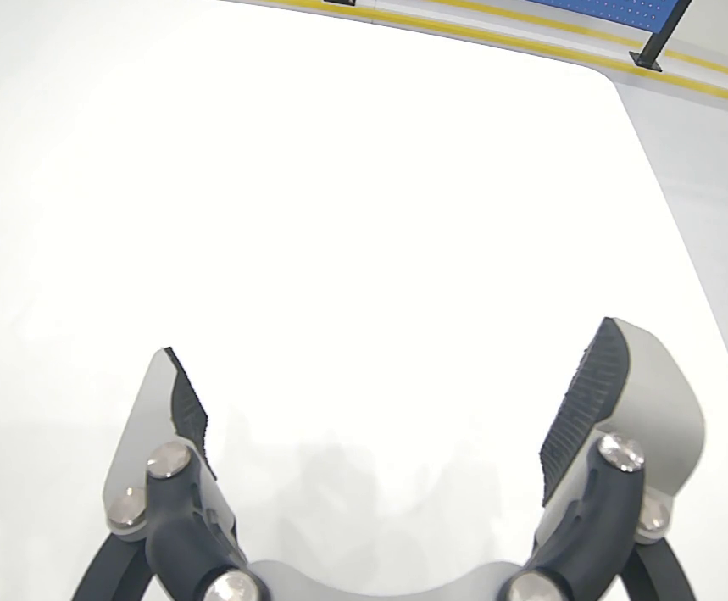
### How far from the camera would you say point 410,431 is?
7.8 in.

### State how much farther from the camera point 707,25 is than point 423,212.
55.9 in.

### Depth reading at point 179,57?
13.9 in.

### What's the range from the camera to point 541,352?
8.9 in.

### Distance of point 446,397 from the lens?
8.2 in.

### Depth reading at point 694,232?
52.7 in.

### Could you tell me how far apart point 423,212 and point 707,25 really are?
95.7 in.

